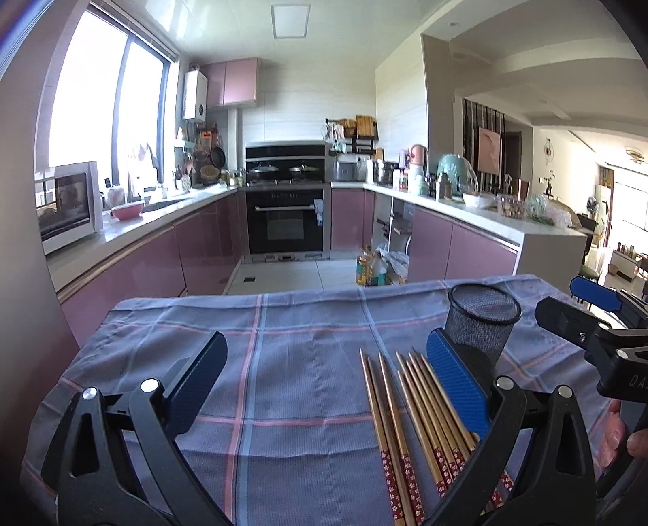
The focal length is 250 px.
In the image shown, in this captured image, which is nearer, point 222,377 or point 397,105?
point 222,377

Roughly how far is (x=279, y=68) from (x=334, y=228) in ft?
6.845

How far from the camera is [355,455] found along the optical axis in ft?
0.538

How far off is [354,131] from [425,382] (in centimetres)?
294.5

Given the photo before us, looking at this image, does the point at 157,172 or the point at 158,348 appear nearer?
the point at 158,348

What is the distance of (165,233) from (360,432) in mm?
1008

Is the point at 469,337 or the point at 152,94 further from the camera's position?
the point at 152,94

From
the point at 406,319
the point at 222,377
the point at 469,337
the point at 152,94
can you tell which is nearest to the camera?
the point at 469,337

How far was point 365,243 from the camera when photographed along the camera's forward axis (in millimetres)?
2579

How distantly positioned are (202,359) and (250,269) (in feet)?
7.868

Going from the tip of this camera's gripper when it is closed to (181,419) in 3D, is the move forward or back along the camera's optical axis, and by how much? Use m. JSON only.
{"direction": "back", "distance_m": 0.068}

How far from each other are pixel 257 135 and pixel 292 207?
3.531 ft

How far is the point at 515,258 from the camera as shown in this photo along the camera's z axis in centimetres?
64.8

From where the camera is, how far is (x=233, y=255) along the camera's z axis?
7.214ft

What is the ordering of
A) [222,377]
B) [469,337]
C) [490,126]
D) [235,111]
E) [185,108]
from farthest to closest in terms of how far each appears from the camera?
1. [490,126]
2. [235,111]
3. [185,108]
4. [222,377]
5. [469,337]

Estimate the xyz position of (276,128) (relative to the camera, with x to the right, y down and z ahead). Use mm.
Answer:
(-576, -1555, 2567)

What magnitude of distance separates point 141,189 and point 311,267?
1.676 metres

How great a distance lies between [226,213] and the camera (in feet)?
6.616

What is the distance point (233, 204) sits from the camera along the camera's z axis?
221.7 centimetres

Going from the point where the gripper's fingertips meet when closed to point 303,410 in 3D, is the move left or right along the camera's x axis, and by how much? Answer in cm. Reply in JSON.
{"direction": "left", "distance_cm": 2.2}

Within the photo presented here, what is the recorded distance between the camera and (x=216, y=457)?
0.485 feet

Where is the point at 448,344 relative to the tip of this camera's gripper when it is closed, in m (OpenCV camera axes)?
(0.053, 0.001, -0.036)

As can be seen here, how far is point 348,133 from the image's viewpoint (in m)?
2.646

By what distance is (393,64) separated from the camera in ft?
6.244

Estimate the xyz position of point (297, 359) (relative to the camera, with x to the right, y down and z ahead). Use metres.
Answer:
(-0.034, 0.117, 0.281)

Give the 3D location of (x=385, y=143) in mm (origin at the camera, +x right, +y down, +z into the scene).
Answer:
(662, -1328, 2525)

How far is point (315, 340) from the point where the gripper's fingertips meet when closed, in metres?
0.199
